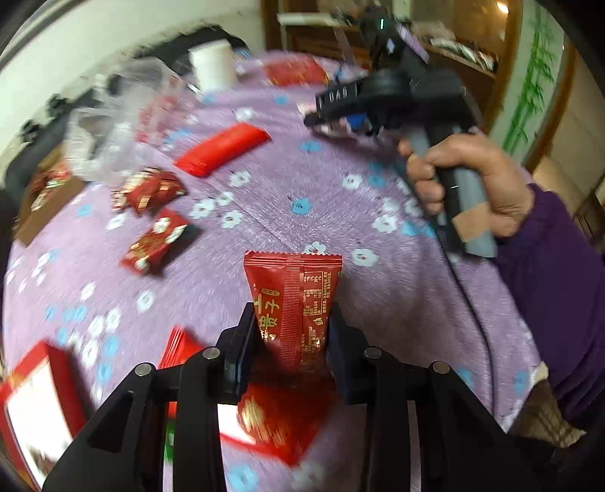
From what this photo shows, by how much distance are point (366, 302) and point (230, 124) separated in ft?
0.958

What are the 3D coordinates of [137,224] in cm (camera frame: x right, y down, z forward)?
(-17.0, -2.5, 21.5)

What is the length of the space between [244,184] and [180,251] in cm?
9.4

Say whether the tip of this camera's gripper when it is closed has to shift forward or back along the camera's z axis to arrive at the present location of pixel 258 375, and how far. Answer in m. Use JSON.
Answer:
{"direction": "back", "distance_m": 0.028}

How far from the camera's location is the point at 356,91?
0.453 feet

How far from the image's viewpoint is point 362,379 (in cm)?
6.8

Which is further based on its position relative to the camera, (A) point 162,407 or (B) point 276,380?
(B) point 276,380

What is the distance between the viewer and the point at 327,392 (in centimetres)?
11.0

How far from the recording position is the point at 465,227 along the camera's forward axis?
13.9 cm

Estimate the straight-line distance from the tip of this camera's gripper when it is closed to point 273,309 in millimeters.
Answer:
25

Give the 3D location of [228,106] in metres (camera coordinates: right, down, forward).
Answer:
(-0.105, -0.236, 0.327)

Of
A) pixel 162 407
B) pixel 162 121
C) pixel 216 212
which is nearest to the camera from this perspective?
pixel 162 407

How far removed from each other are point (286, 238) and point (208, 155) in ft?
0.462

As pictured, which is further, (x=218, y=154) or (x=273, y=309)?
(x=218, y=154)

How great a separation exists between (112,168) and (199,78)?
0.898ft

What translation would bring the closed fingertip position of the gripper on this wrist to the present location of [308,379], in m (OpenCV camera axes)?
(0.009, 0.030, -0.029)

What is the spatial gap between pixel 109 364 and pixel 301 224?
21.7cm

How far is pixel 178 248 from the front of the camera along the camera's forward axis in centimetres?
19.6

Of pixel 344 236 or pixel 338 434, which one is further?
pixel 344 236

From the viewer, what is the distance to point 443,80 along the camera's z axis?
9.5 cm

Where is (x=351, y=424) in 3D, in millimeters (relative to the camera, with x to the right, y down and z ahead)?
(39, 114, 116)

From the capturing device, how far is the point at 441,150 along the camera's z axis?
0.428 ft

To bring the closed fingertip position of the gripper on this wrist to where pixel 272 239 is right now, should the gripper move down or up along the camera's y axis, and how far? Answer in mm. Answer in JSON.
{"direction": "up", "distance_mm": 42}

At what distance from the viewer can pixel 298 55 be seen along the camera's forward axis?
0.492m

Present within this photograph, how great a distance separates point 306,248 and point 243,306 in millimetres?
67

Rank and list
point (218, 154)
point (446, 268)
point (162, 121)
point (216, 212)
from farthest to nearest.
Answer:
point (162, 121)
point (218, 154)
point (216, 212)
point (446, 268)

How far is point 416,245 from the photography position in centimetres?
18.3
